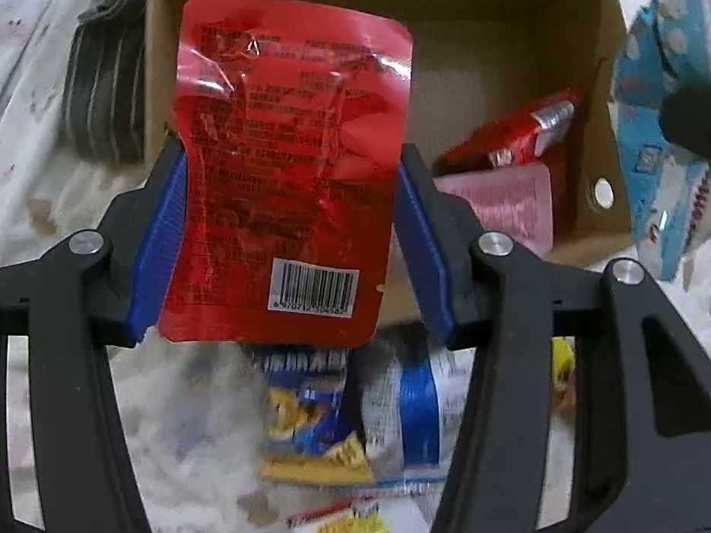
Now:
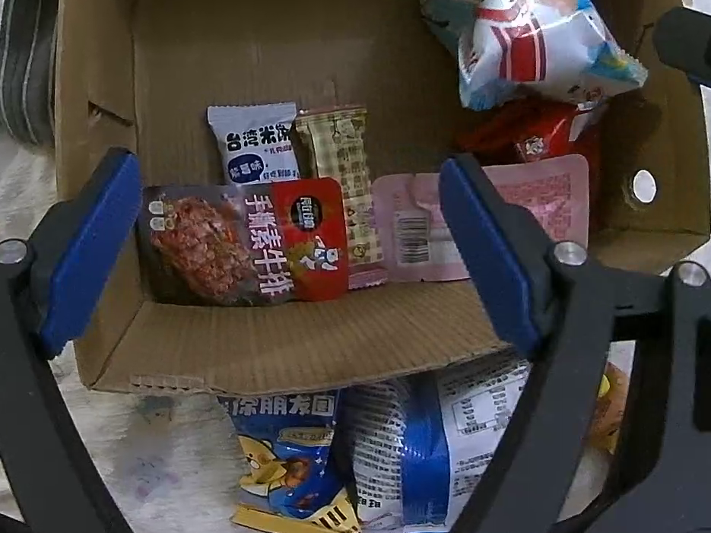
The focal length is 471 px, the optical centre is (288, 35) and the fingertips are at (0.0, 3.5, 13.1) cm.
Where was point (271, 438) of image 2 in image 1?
[296, 386]
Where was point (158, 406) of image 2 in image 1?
[200, 372]
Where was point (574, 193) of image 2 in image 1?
[539, 197]
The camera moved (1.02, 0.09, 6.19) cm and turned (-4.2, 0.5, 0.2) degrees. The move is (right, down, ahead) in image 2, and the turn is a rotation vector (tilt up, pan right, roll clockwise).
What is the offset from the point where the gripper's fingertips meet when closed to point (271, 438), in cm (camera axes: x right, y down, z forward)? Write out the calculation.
Same point in image 1: (296, 386)
Lens distortion: too large to triangulate
Estimated depth ≈ 13.3 cm
Right of the camera ≈ -0.7 cm
Down from the camera ≈ 15.8 cm
From the fingertips = (right, down, depth) - fingertips = (-0.7, 15.8, 13.3) - (0.0, 3.5, 13.1) = (-0.7, 12.3, 0.2) cm
If I closed now, would that point be between the fingertips? no
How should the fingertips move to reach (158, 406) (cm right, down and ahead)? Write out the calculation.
Same point in image 1: (200, 372)
Lens distortion: too large to triangulate
Estimated depth ≈ 16.1 cm
Right of the camera ≈ -6.0 cm
Down from the camera ≈ 17.2 cm
From the fingertips = (right, down, depth) - fingertips = (-6.0, 17.2, 16.1) - (0.0, 3.5, 13.1) = (-6.0, 13.7, 3.0) cm
If I closed now, would that point be between the fingertips? no
